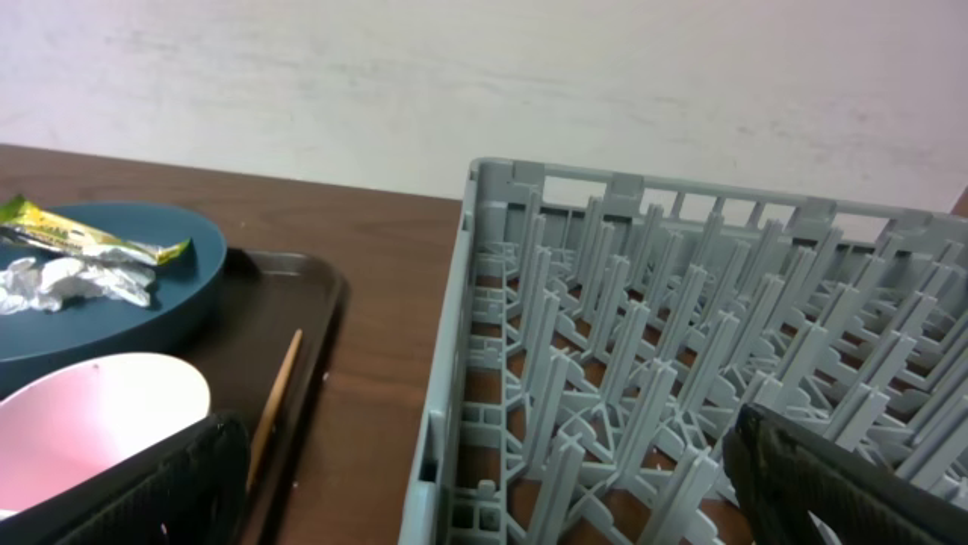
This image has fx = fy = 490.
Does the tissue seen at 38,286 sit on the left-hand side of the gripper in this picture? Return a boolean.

true

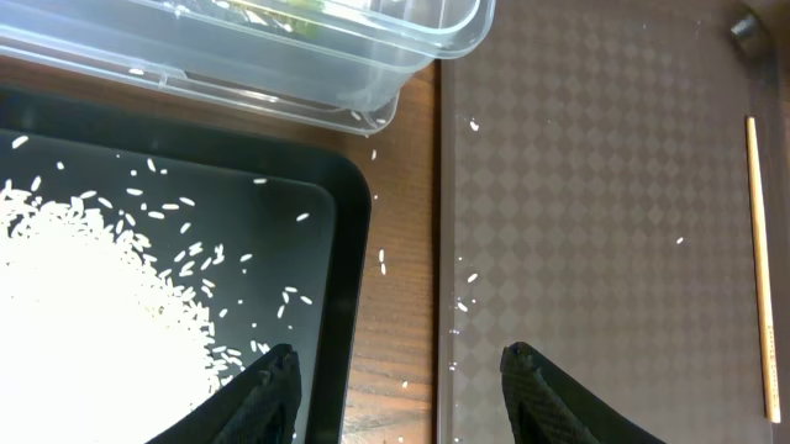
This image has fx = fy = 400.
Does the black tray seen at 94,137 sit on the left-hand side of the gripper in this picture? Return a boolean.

true

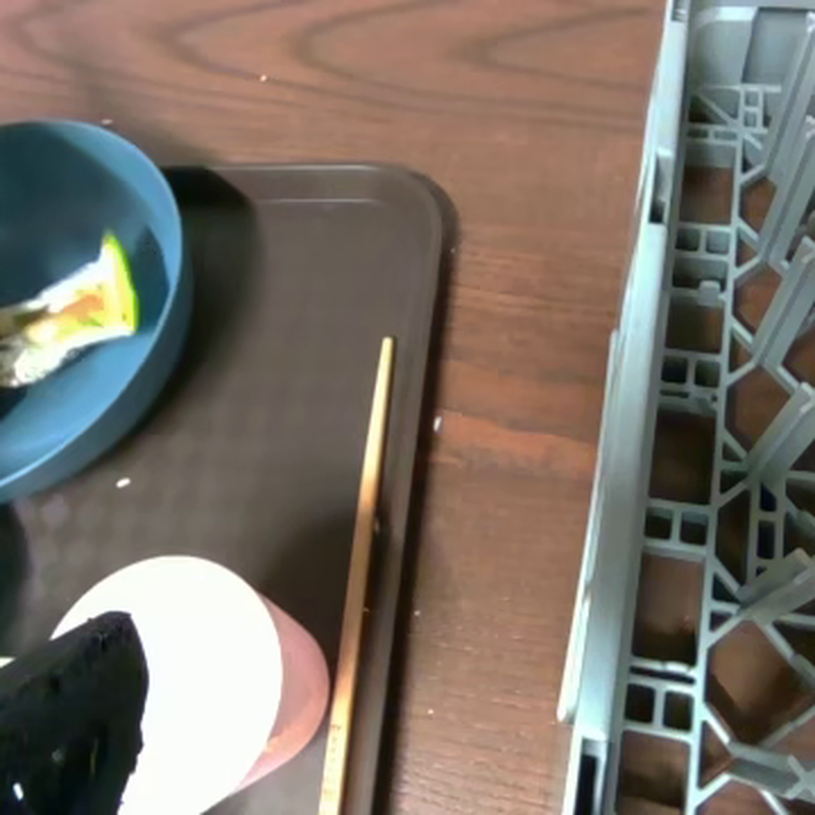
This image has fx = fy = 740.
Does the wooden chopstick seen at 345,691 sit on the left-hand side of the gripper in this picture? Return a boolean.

true

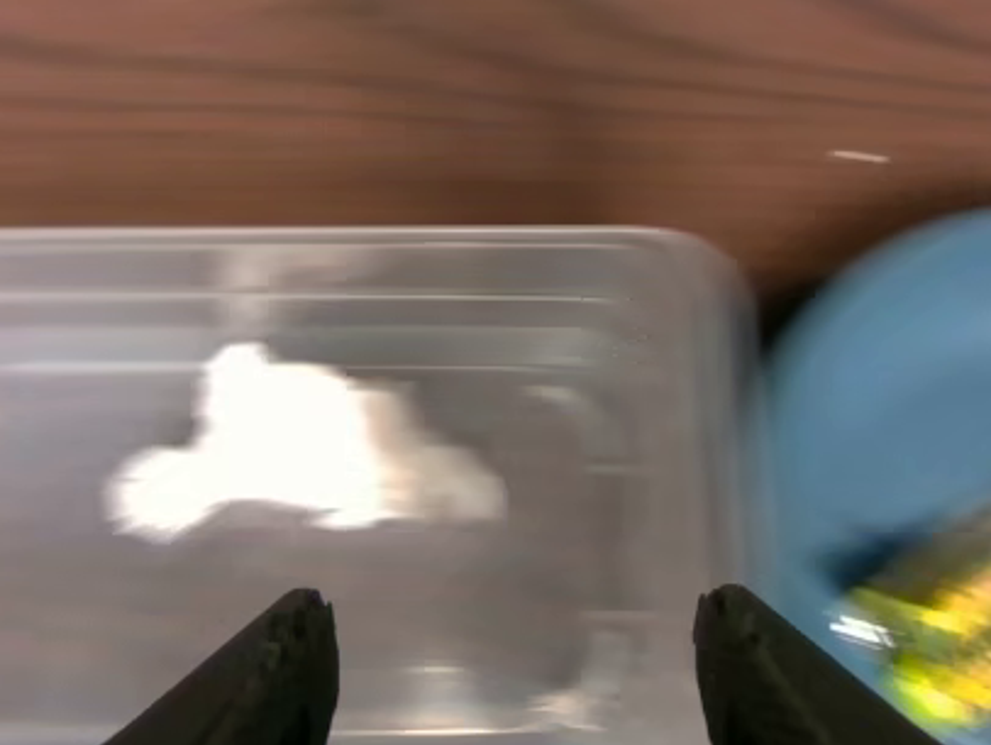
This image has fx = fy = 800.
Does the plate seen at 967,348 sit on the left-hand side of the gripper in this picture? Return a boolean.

false

